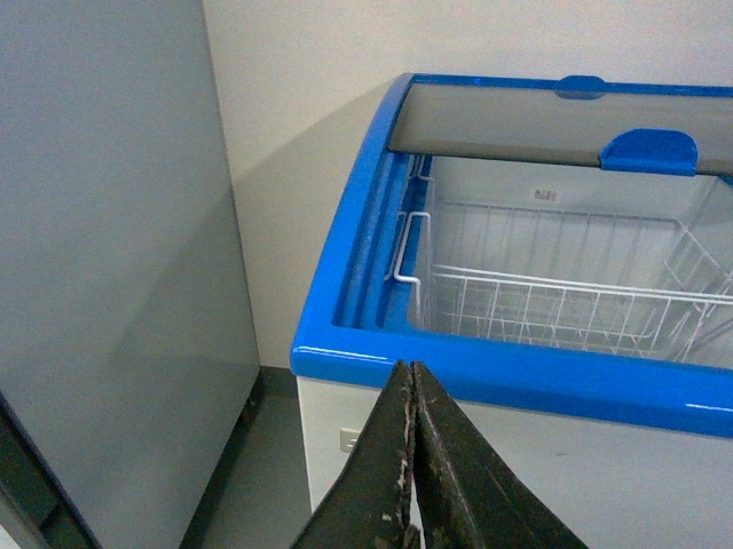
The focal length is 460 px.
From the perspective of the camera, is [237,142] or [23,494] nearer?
[23,494]

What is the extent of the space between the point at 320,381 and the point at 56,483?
0.436 metres

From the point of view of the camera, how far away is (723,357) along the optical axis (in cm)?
58.4

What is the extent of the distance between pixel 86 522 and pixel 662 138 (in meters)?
0.783

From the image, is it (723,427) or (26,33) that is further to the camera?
(26,33)

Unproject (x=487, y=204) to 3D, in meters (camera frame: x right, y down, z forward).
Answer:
(0.205, -0.130, 0.772)

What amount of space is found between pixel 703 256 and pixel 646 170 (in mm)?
349

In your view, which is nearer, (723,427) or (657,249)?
(723,427)

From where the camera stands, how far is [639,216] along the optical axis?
743 millimetres

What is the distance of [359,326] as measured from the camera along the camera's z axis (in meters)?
0.315

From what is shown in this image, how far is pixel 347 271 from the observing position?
1.065ft

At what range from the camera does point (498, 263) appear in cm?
83.0

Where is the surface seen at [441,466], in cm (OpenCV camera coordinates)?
(1.2, 2.9, 7.1)

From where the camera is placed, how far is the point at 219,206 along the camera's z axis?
84.1 centimetres

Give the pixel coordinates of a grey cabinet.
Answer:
[115, 252]

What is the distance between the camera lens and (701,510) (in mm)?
288

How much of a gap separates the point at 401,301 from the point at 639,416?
180 millimetres

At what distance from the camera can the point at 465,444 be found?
7.3cm
